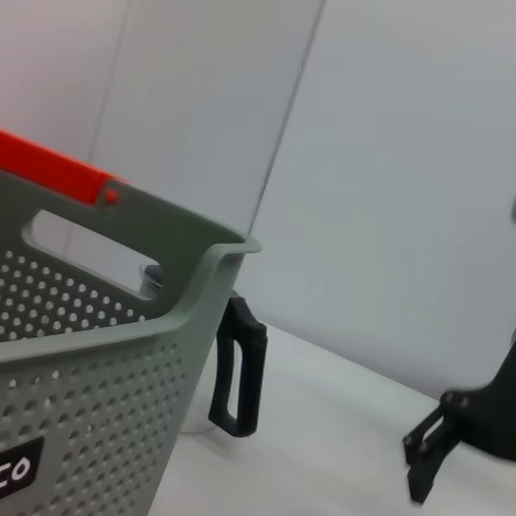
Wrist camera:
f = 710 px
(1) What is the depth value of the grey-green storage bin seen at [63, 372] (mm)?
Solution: The grey-green storage bin seen at [63, 372] is at a depth of 270 mm.
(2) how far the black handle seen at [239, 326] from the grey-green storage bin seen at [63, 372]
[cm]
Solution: Between the black handle seen at [239, 326] and the grey-green storage bin seen at [63, 372], the distance is 28.4 cm.
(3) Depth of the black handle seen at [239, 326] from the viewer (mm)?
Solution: The black handle seen at [239, 326] is at a depth of 551 mm.
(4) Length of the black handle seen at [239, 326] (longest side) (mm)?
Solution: The estimated length of the black handle seen at [239, 326] is 106 mm.
